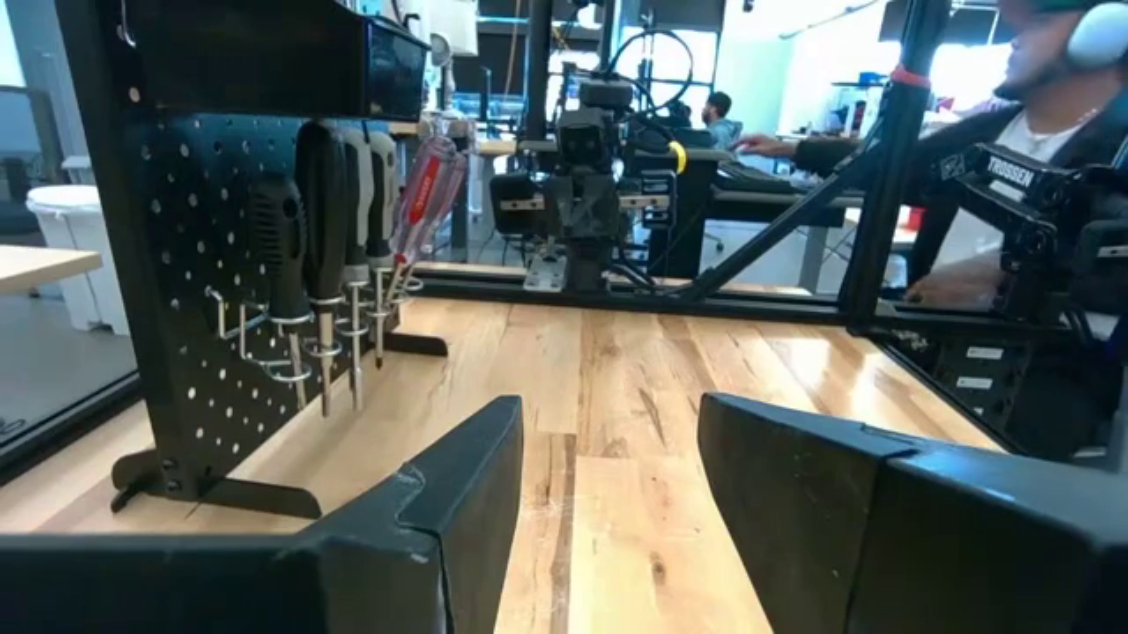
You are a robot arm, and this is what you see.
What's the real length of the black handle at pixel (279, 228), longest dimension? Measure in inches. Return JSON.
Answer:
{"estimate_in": 3.2}
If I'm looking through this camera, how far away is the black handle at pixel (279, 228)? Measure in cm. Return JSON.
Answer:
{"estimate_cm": 29.6}
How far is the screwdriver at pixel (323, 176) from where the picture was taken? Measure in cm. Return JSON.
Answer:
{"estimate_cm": 32.7}
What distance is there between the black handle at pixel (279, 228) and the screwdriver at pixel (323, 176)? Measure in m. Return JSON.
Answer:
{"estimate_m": 0.047}
